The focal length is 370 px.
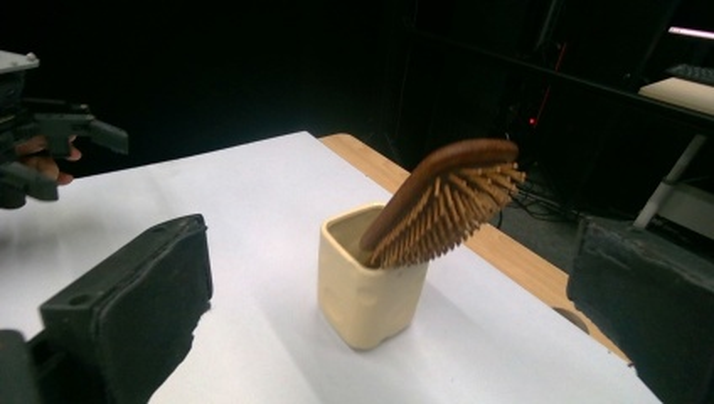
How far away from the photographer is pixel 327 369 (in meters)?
0.33

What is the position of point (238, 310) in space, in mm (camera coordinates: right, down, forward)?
(-121, 112, 374)

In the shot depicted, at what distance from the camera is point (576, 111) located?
63.31 inches

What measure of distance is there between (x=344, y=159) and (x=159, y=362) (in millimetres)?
639

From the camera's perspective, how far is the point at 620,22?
1504 millimetres

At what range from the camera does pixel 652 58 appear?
1.29m

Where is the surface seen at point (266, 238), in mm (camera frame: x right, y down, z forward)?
(-115, 47, 469)

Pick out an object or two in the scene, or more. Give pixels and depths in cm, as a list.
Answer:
- cup [371,292]: 29.5 cm
- brush [442,197]: 21.5 cm

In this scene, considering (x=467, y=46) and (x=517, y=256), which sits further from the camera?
(x=467, y=46)

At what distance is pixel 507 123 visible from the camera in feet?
6.05

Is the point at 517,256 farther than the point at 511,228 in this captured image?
No

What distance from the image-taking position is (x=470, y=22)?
1.37 metres

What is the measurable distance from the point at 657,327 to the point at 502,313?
0.36 metres

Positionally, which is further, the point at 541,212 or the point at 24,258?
the point at 541,212

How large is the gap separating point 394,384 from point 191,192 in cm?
39.0

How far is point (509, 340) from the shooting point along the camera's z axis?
1.220 ft

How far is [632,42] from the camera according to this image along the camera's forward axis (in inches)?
56.99

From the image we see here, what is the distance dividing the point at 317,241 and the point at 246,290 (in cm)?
11.2
